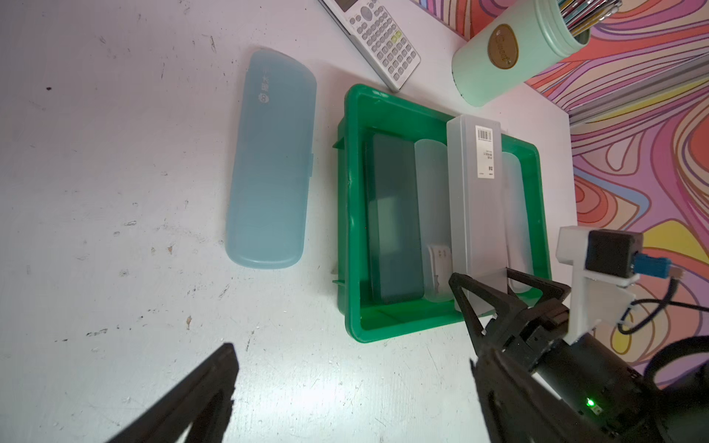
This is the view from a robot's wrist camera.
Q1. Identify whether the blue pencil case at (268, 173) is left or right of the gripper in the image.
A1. My answer: left.

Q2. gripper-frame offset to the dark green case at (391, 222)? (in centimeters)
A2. The fingertips will meet the dark green case at (391, 222) after a gripper-frame move of 4.5 cm right, 5.5 cm down and 20.9 cm forward.

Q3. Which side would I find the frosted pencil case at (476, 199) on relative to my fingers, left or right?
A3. Right.

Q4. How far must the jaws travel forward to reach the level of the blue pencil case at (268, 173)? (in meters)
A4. 0.182 m forward.

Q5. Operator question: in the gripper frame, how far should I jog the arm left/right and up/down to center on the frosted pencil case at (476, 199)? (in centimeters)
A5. Move the gripper 14.3 cm right and 2.6 cm down.

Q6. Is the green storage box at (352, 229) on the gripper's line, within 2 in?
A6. Yes.

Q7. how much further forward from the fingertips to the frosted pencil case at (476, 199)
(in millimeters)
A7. Looks like 208 mm.

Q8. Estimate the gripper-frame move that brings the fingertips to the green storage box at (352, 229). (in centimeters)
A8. The TCP reaches the green storage box at (352, 229) after a tool-frame translation of 0.2 cm left, 3.0 cm down and 14.8 cm forward.

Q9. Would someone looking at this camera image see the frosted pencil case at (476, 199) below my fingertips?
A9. No.

